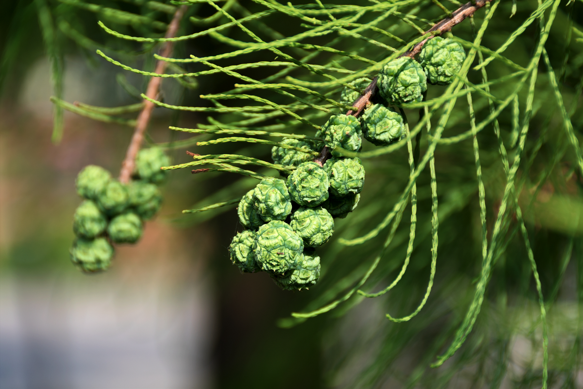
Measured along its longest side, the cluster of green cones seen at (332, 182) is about 5.1 in.
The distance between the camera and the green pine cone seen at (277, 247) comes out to 9.1 in.
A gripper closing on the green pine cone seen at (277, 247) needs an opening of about 0.9 in.
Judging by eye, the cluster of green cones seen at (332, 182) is 9.5 in from the camera.
